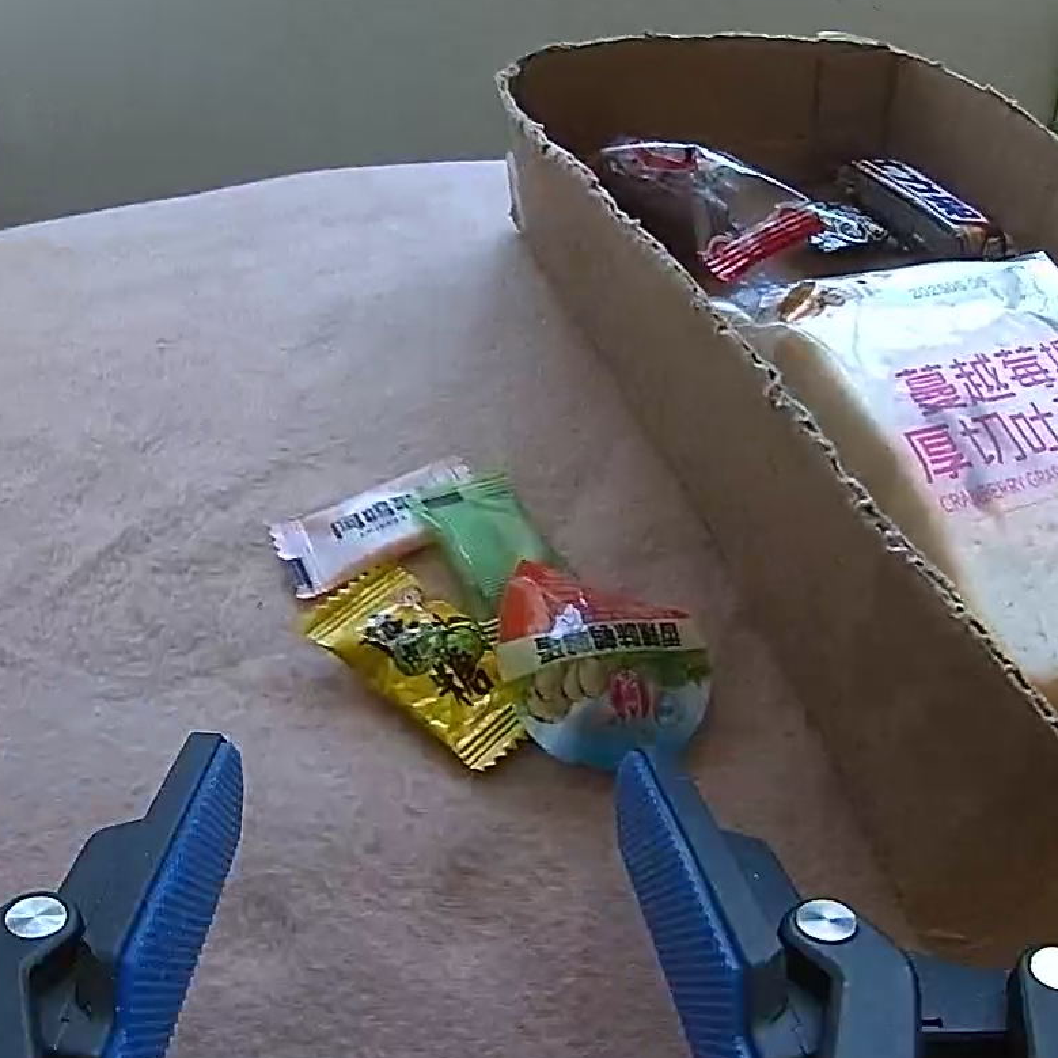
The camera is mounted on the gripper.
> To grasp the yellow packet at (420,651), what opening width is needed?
About 2.3 centimeters.
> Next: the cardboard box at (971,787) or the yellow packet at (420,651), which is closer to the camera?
The cardboard box.
